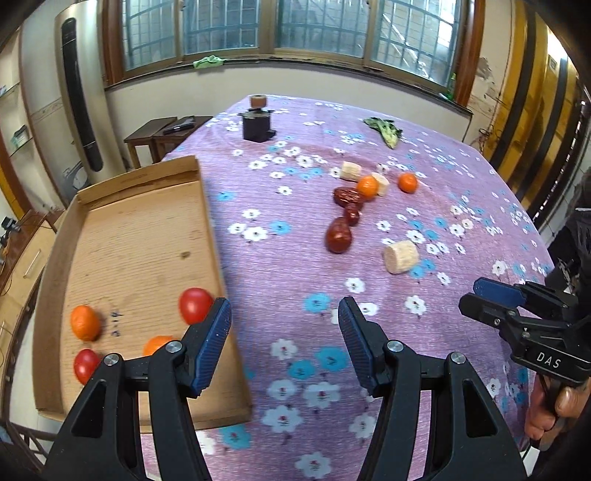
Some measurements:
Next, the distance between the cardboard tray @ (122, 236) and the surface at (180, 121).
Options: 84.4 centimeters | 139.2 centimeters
139.2 centimeters
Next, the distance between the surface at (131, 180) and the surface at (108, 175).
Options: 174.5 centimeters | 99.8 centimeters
174.5 centimeters
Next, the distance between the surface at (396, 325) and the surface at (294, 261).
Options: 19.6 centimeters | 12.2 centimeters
12.2 centimeters
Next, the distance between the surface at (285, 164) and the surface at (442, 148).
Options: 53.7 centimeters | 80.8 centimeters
53.7 centimeters
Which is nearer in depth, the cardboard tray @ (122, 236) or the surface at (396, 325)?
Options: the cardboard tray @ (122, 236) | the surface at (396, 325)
the surface at (396, 325)
